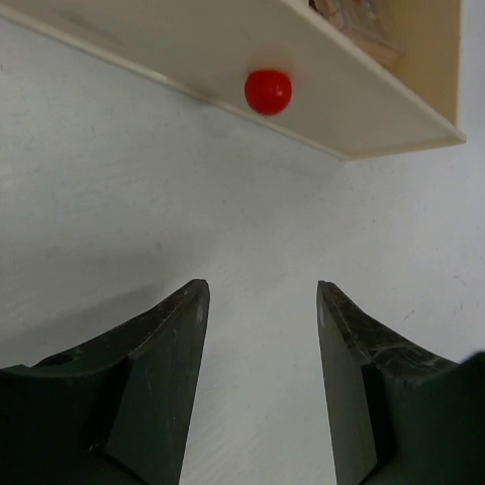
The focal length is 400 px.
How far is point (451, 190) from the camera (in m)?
0.403
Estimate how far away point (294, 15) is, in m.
0.117
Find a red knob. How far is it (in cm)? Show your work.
Pixel: (268, 86)
Edge pixels: (245, 92), (291, 92)
Size in the image = 291 − 245 = 46 px
Real size ≈ 1.9 cm
Distance = focal length × real size ÷ size in the image = 400 × 1.9 ÷ 46 = 16.5 cm
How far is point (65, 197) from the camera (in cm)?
14.0
